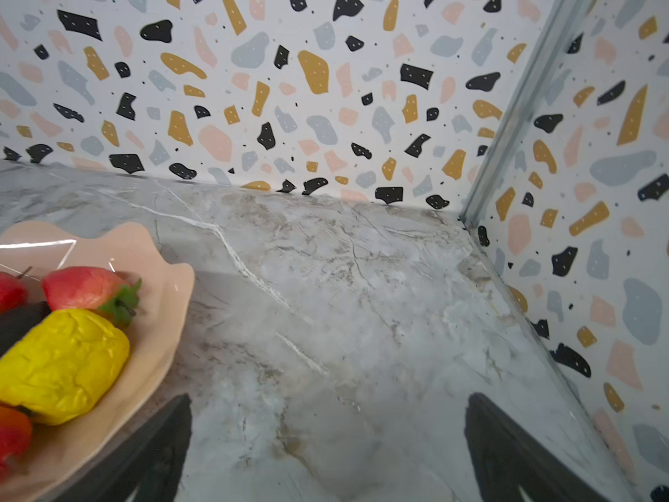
Q: Tell me how far into the scene point <508, 55> sits, measured from the camera. (in cm)
A: Approx. 42.5 cm
Q: does point <252, 466> sit further than 10 cm away from the lens
Return a boolean.
A: True
Q: Say the depth of point <151, 297>. (in cm)
A: Approx. 26.7 cm
Q: what depth is point <97, 126> at
(in cm)
A: Approx. 47.4 cm
Q: Which lies at the greater depth: point <485, 284> or point <251, 469>?
A: Point <485, 284>
Q: What is the distance between the camera and point <368, 217> in cm?
A: Approx. 49.1 cm
